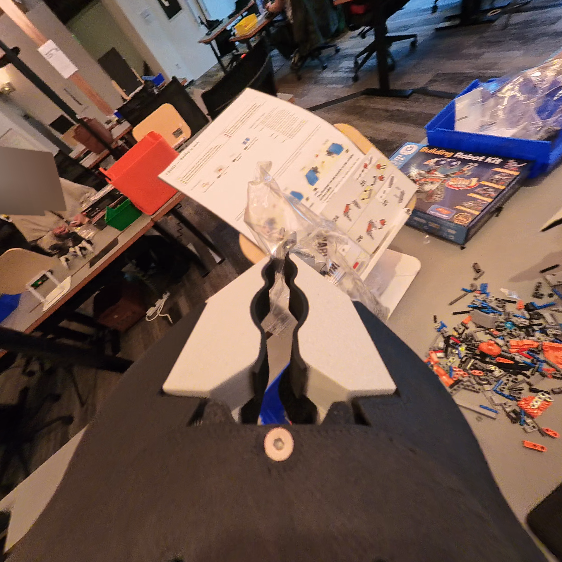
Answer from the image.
Question: Of point 240,260 and the open instruction booklet at pixel 273,146, is the latter farther from the camera? (Y/N)
Answer: N

Question: Which lies at a shorter distance from the camera: point 334,135 or point 272,453?
Answer: point 272,453

Question: For this image, determine the depth of point 326,118. I need it in mm.
Answer: approx. 2538 mm

Question: What's the depth of point 259,282 in this frame, in mm?
Answer: approx. 107 mm

Question: how far is it point 255,349 to the open instruction booklet at pixel 273,146
I need it in mm.
Answer: approx. 469 mm

Question: Between point 394,103 and point 255,349, which is further from where the shot was taken?
Answer: point 394,103

